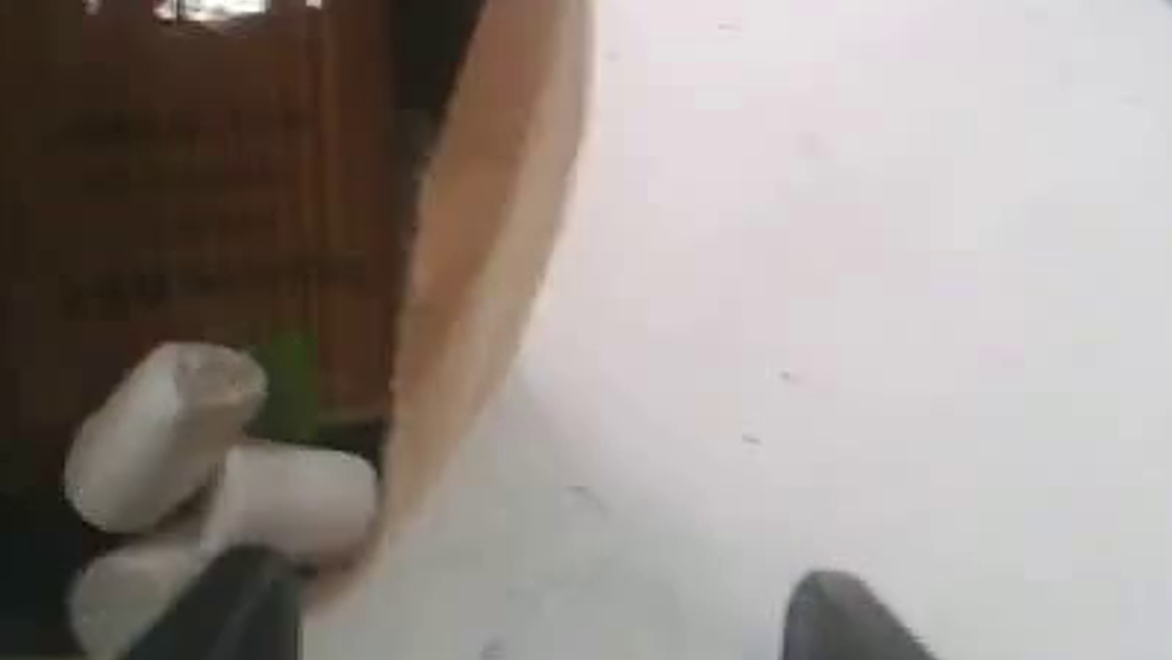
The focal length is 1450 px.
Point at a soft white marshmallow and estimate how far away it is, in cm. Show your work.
Position in the image: (151, 449)
Edge pixels: (86, 519), (238, 355)
Span in the image = √((238 − 86)² + (519 − 355)²) = 224 px
Actual span ≈ 3.9 cm
Depth = focal length × actual span ÷ span in the image = 1450 × 3.9 ÷ 224 = 25.2 cm
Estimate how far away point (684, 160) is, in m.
0.456
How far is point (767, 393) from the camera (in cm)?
43.9
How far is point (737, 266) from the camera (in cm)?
44.9
